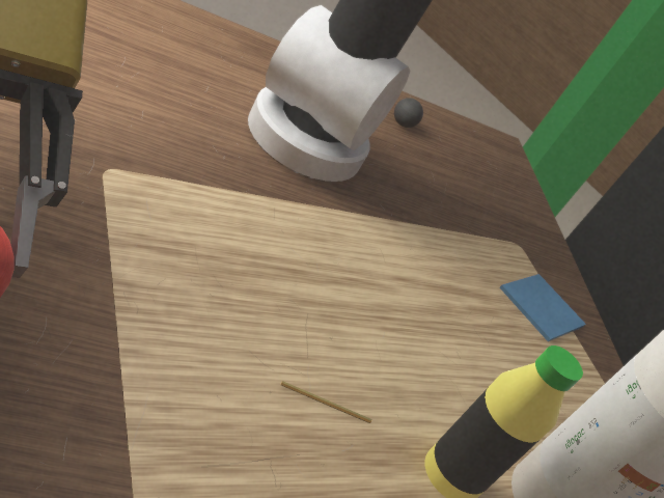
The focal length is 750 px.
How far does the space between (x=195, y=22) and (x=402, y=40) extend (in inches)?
12.82

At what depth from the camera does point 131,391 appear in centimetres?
52.6

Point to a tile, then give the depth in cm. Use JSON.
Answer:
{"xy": [543, 306], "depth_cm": 84.4}

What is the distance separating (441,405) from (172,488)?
10.38 inches

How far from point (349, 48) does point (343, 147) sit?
0.12 meters

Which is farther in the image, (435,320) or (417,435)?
(435,320)

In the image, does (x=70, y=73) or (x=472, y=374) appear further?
(x=472, y=374)

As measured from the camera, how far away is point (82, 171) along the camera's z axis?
0.67 metres

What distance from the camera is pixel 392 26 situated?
2.503 feet

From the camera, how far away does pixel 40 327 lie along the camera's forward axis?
53.2 centimetres

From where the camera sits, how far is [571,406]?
742 millimetres

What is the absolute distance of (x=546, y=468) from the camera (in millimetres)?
592

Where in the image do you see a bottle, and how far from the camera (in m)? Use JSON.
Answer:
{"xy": [501, 424], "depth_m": 0.535}

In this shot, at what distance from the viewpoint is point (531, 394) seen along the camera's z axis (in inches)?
20.59

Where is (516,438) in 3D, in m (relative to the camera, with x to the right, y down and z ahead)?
(0.131, 0.135, 0.534)

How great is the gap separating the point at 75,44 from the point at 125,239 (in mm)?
209

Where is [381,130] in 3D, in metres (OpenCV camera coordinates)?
(0.065, -0.157, 0.993)

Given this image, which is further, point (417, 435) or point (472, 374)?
point (472, 374)

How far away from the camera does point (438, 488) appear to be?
58.5 centimetres

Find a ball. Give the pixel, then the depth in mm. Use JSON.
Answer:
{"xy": [408, 112], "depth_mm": 1003}
